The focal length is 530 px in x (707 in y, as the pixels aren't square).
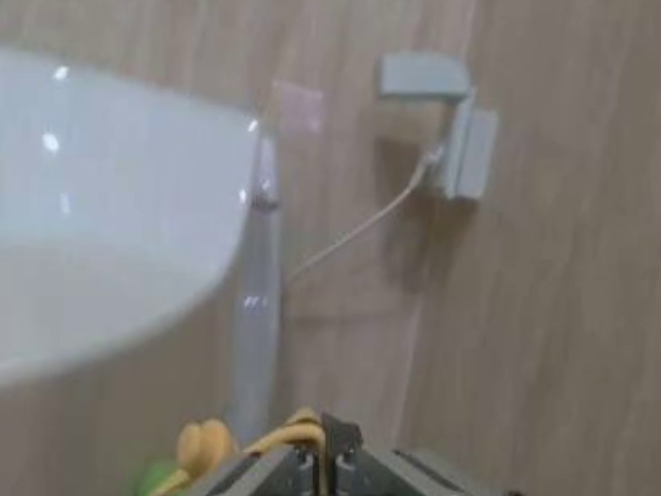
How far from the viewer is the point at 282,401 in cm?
79.4

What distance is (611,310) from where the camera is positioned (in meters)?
0.365

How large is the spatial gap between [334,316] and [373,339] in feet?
0.218

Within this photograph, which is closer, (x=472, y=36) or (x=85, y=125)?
(x=85, y=125)

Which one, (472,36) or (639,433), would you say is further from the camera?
(472,36)

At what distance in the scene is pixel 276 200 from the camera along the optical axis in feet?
1.987

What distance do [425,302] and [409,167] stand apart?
15.8 cm

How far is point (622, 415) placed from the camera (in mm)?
334

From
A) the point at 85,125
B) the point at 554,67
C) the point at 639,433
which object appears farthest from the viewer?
the point at 554,67

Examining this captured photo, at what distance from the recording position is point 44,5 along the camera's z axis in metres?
0.680

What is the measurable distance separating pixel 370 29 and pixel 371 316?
0.323 meters

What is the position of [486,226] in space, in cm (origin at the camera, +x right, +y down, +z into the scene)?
(18.2, -1.9, 62.8)

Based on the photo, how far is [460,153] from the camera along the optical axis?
0.687 metres

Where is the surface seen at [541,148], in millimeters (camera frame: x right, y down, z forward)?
(202, -71, 519)

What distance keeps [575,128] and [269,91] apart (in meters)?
0.449

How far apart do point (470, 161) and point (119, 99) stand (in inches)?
17.54

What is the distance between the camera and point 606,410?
35.0 centimetres

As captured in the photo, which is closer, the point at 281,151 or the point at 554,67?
the point at 554,67

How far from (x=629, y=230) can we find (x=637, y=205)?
0.045 ft

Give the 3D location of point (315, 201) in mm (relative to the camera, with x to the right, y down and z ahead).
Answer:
(-25, -52, 806)

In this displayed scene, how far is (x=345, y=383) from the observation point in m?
0.806

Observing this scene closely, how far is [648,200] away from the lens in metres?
0.353

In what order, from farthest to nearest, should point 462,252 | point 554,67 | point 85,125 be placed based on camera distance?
1. point 462,252
2. point 554,67
3. point 85,125
